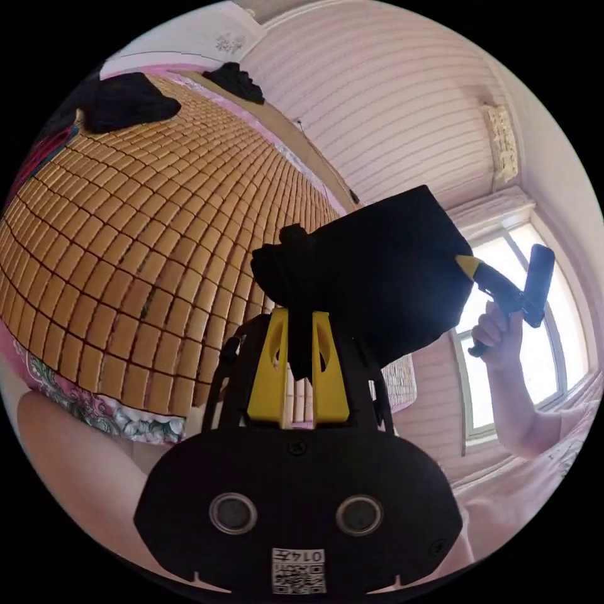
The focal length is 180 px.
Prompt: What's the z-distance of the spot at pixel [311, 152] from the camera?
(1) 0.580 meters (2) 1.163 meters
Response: (2)

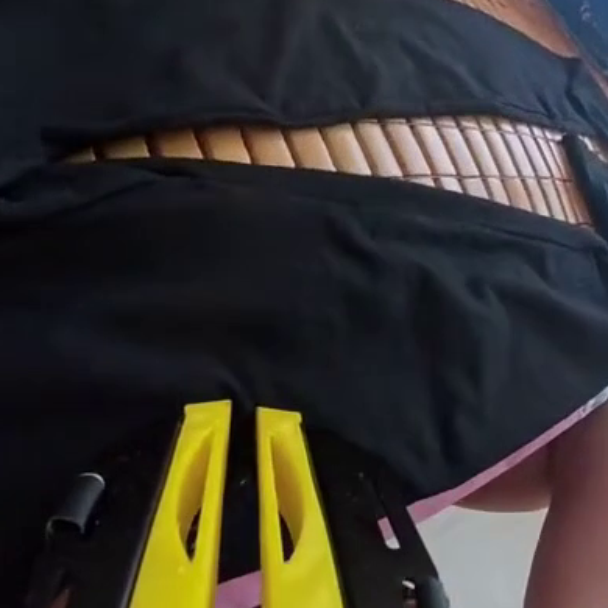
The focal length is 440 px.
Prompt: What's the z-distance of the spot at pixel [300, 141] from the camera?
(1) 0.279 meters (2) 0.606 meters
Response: (1)

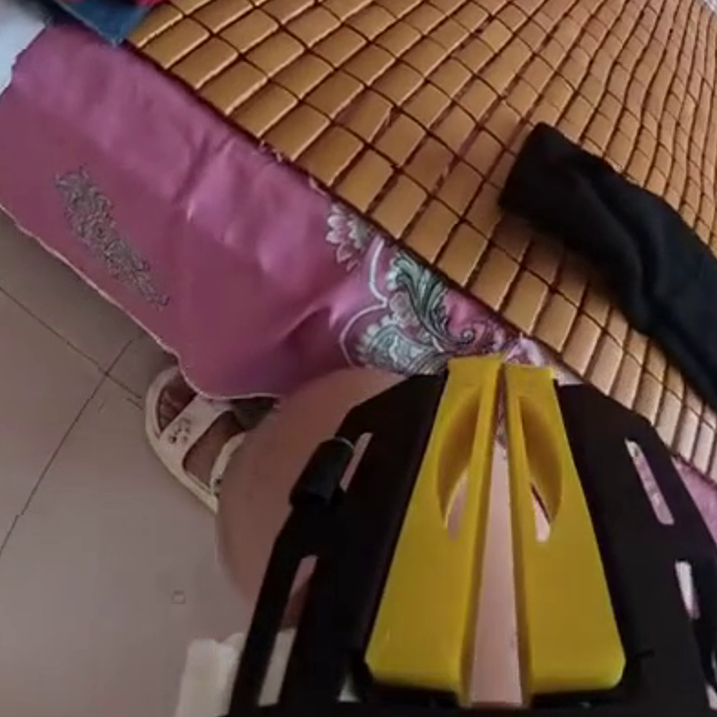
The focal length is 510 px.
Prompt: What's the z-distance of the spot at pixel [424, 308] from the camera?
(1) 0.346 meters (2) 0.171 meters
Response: (1)

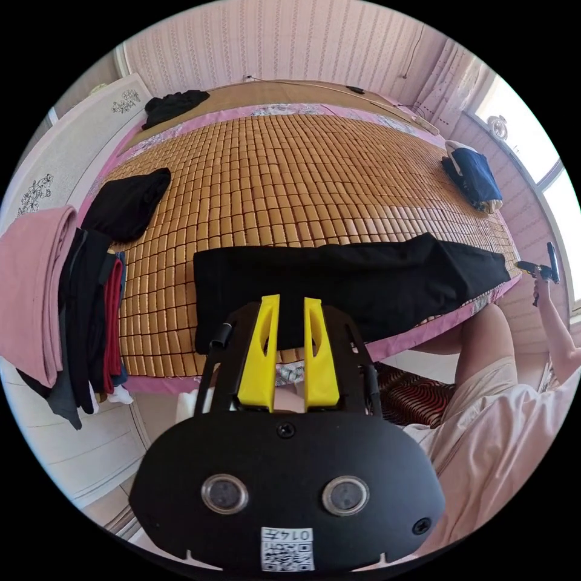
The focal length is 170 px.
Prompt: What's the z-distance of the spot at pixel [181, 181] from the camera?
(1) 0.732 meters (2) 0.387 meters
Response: (2)

